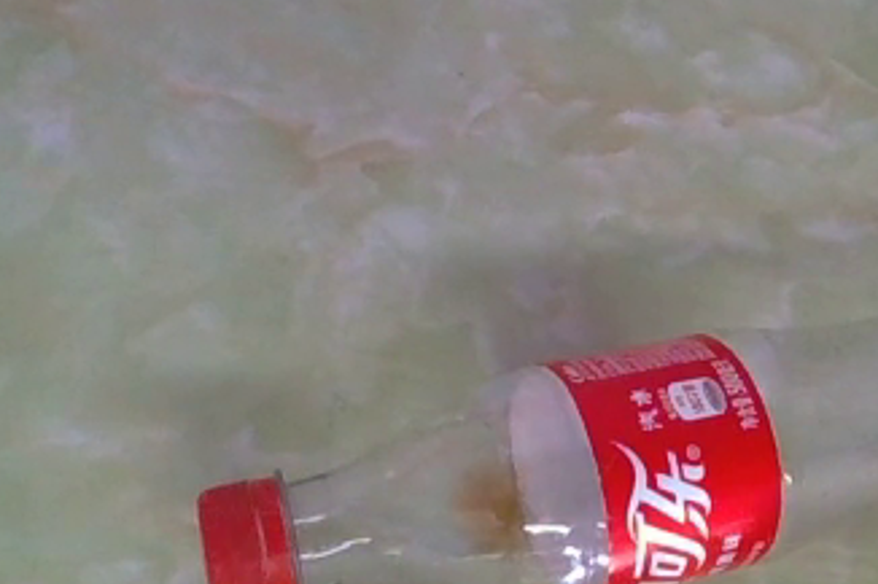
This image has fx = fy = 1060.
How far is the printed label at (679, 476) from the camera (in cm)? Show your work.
Physical span ~ 5.6 cm
Endpoints: (649, 347), (703, 575)
Span in pixels = sqrt((703 - 649)**2 + (575 - 347)**2) = 234 px
Depth = focal length * physical span / span in pixels = 1060 * 5.6 / 234 = 25.4 cm
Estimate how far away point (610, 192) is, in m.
0.323
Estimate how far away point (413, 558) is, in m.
0.240
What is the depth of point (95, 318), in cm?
26.7
